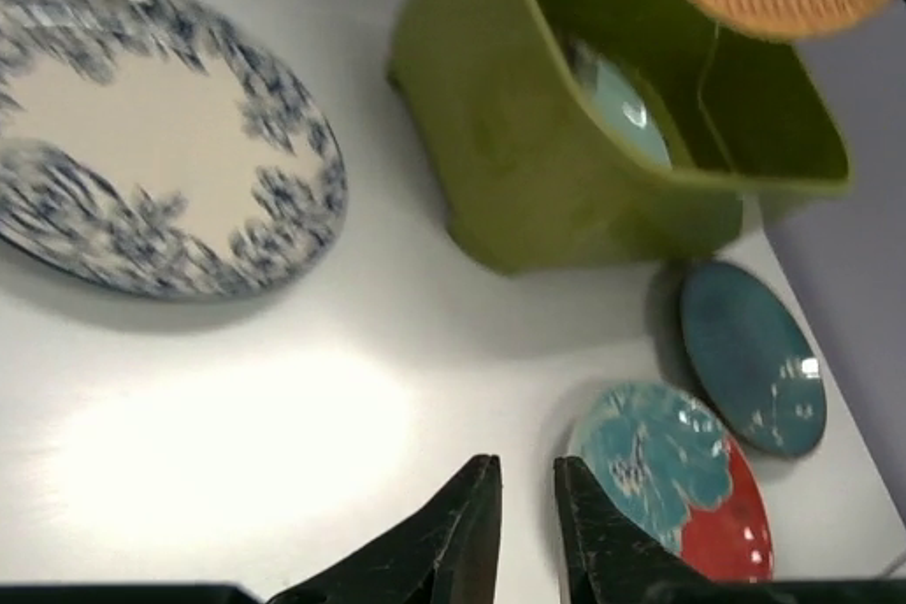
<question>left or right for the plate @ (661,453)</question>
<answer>Right</answer>
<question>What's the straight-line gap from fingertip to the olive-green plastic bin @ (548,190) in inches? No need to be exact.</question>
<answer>13 inches</answer>
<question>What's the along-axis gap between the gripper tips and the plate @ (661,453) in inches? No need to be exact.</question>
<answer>9 inches</answer>
